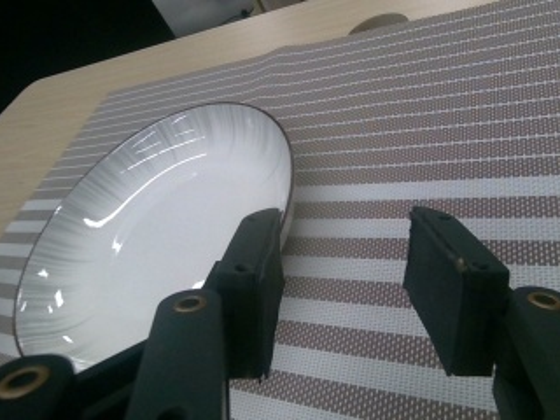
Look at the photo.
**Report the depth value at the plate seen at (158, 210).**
Looks like 27.4 centimetres.

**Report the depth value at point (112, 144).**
Looks like 36.9 centimetres.

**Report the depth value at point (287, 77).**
Looks like 30.6 centimetres.

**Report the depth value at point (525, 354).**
Looks like 5.8 centimetres.

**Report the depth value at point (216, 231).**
Looks like 23.9 centimetres.

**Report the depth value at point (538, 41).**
Looks like 21.2 centimetres.

